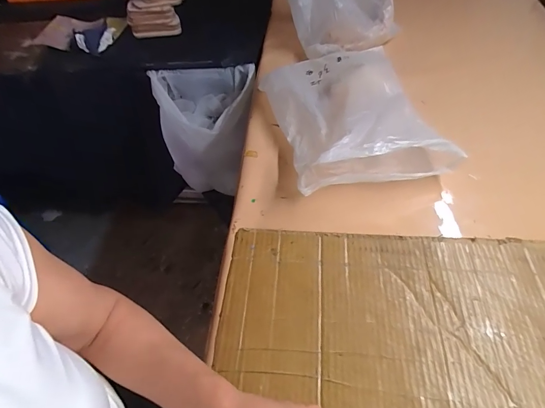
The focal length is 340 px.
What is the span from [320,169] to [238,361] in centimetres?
32.9

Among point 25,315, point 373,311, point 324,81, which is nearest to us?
point 25,315

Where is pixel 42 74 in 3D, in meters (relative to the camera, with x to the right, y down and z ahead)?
(-0.625, -0.354, 0.913)

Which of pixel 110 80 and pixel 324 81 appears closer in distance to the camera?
pixel 324 81

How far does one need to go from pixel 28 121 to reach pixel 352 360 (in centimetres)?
115.0

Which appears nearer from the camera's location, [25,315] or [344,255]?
[25,315]

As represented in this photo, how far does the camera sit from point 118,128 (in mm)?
1053

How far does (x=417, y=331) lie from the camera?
429mm

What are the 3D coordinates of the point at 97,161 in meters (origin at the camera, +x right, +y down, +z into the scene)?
(-0.619, -0.152, 1.189)

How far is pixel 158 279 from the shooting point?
135.3 centimetres

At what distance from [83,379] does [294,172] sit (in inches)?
16.45

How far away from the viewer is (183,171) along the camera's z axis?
1048 mm

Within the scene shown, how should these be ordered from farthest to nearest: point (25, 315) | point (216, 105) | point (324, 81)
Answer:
point (216, 105) → point (324, 81) → point (25, 315)

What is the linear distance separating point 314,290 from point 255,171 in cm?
24.5

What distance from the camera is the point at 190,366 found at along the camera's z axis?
1.054 ft

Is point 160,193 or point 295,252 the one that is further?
point 160,193

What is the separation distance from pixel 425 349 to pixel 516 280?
167mm

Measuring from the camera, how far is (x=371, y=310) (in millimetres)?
448

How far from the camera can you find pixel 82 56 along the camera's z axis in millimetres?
916

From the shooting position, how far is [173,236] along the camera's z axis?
4.788ft

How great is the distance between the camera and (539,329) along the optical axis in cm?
41.9

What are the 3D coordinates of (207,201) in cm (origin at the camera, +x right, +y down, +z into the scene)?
(-27.6, -1.2, 142.5)

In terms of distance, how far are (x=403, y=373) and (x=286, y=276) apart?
0.187 meters
